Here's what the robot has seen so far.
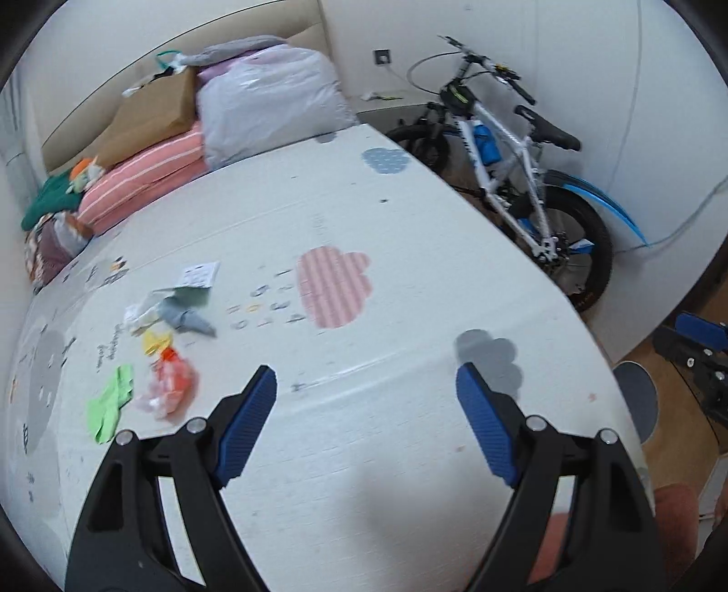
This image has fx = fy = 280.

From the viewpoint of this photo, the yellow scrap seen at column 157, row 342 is 0.356 meters away.
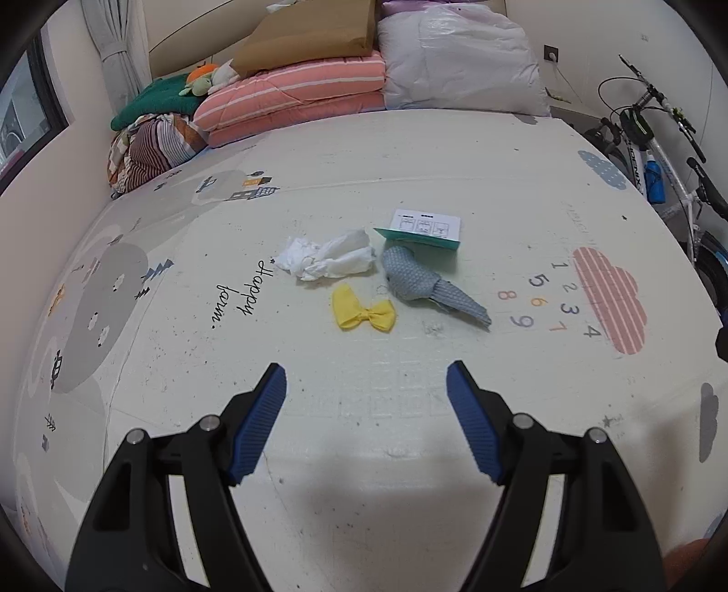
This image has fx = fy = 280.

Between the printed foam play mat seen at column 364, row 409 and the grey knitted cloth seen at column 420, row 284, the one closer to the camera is the printed foam play mat.
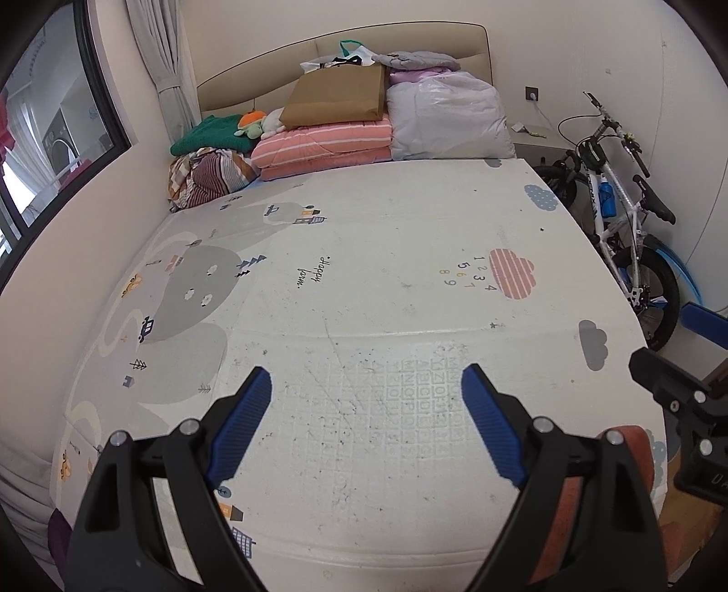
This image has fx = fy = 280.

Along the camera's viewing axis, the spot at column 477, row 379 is 0.097 meters out.
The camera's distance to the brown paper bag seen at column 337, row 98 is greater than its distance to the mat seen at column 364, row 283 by 0.279 meters.
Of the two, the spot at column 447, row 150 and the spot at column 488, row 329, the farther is the spot at column 447, row 150.
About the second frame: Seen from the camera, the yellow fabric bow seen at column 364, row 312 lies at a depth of 0.278 meters.
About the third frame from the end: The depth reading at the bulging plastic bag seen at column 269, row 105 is 0.659 meters.
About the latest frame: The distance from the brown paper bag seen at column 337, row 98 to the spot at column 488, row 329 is 0.993 meters.
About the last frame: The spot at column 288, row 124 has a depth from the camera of 0.989 meters.
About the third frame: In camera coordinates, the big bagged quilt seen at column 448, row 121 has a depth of 0.855 meters.
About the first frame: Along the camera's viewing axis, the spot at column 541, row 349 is 0.286 meters out.
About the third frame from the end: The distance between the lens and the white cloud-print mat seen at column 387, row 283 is 0.383 meters.
